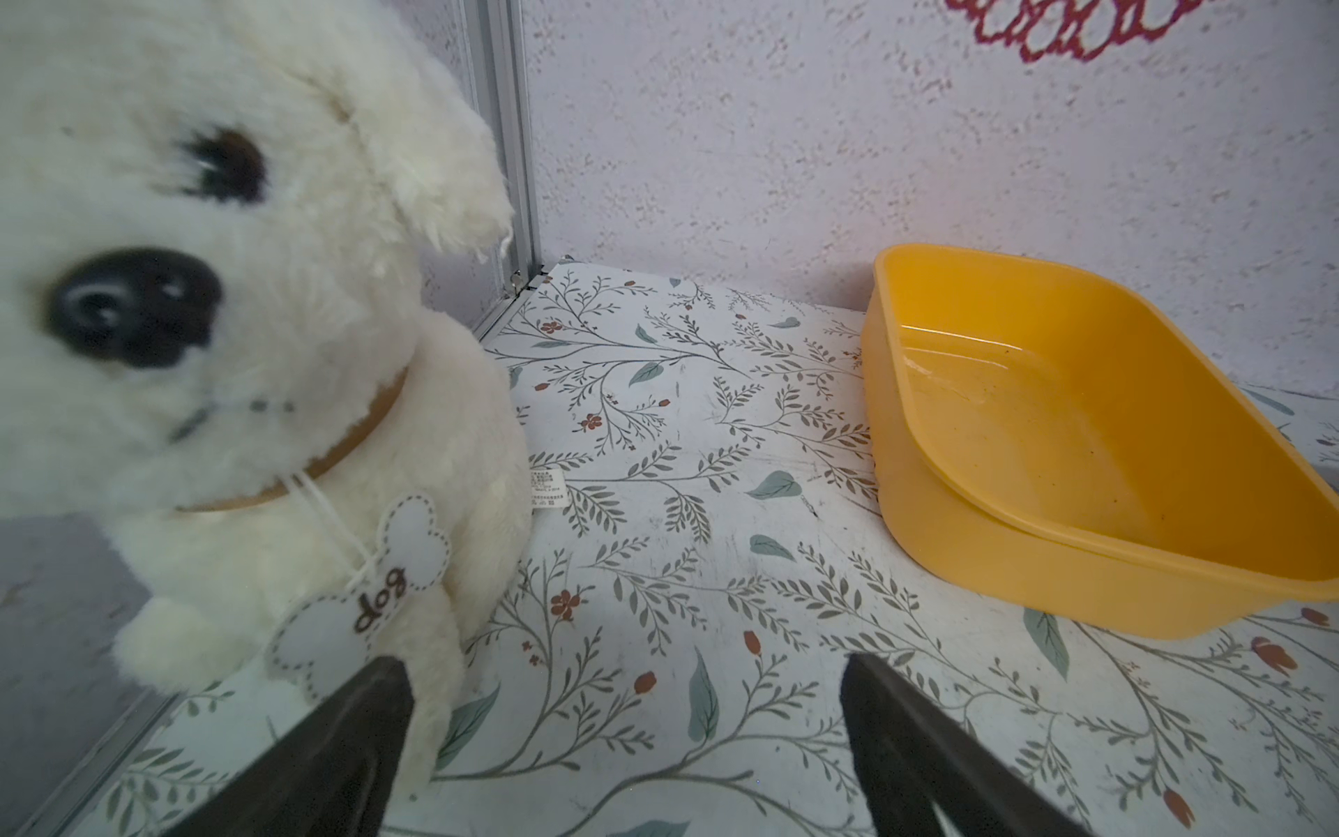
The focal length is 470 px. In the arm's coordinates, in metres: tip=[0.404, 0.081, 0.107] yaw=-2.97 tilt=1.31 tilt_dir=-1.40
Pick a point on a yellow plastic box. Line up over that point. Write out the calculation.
Yellow plastic box: pixel (1015, 580)
Spot straight below the gripper: (635, 802)
Error right in the image ≈ 0.164 m
Error up in the image ≈ 0.068 m
Image right, in the arm's axes = (cos(yaw), sin(yaw)) = (cos(-2.97), sin(-2.97)) = (-0.985, -0.171)
Image up, in the arm's axes = (-sin(yaw), cos(yaw)) = (0.171, -0.985)
Move = error right × image right + error up × image up = 0.164 × (-0.985, -0.171) + 0.068 × (0.171, -0.985) = (-0.150, -0.095) m
Goal = tip + move = (0.404, 0.081) + (-0.150, -0.095) = (0.254, -0.014) m
Distance to move = √((-0.150)² + (-0.095)²) = 0.178 m
Already lined up (within 0.02 m)? 0.178 ≥ 0.02, so no
